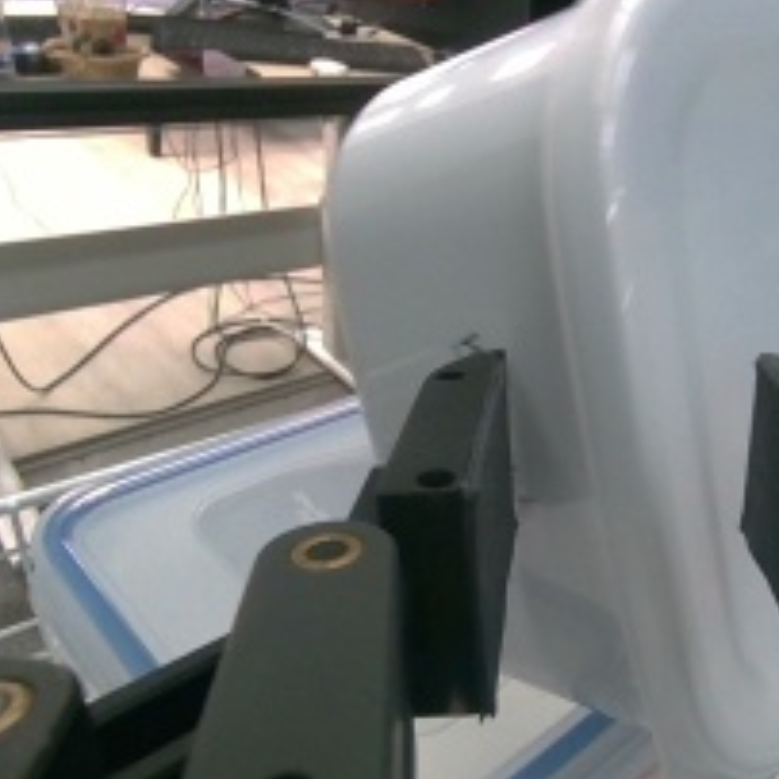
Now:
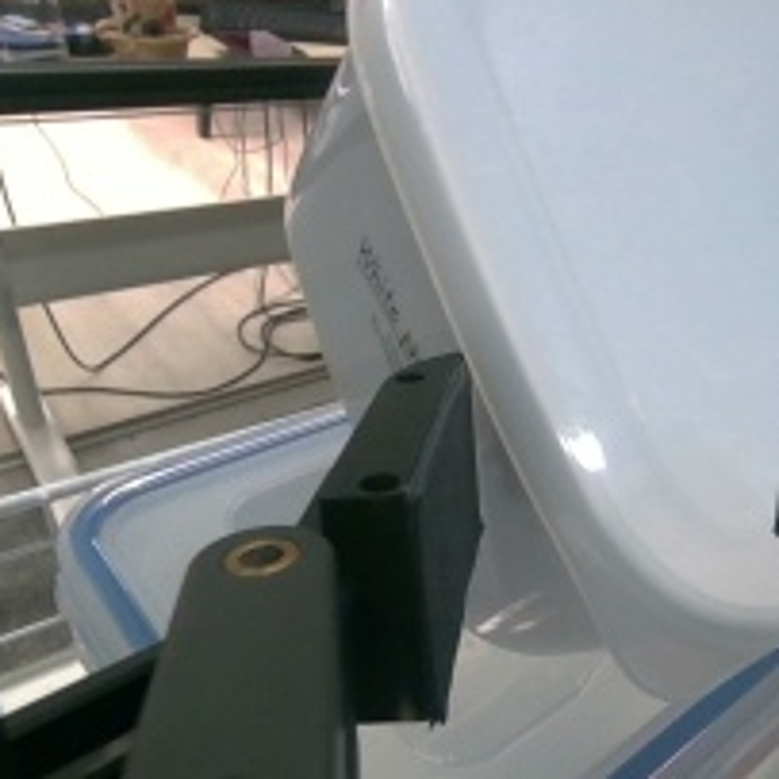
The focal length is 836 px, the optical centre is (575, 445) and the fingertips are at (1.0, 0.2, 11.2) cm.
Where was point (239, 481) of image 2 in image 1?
[203, 488]
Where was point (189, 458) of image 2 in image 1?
[154, 466]
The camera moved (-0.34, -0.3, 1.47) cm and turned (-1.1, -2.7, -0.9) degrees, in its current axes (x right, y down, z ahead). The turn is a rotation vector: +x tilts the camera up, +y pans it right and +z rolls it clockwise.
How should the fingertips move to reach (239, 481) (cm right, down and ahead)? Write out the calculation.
Same point in image 1: (203, 488)
Lens distortion: small
With the camera's turn undone = (203, 488) rotated by (1.1, 2.7, 0.9) degrees = (249, 466)
Shift in y = 466 - 481 = -15 px
Pixels from centre = 466 - 445 = 21 px
Depth = (focal length * move down - pixels from centre * move ahead) / shift = (836 * (-0.3) - 21 * 1.47) / (-15) = (-250.8 - 30.87) / (-15) = -281.67 / (-15) = 18.8 cm
Right of the camera = (x - centre x) * depth / focal length = (239 - 575) * 18.8 / 836 = -7.6 cm
Down from the camera = (y - centre y) * depth / focal length = (481 - 445) * 18.8 / 836 = 0.8 cm
Offset = (right, down, depth) - fingertips = (-7.6, 0.8, 18.8) - (1.0, 0.2, 11.2) = (-8.6, 0.6, 7.6) cm
If I closed now, would that point be between the fingertips? no
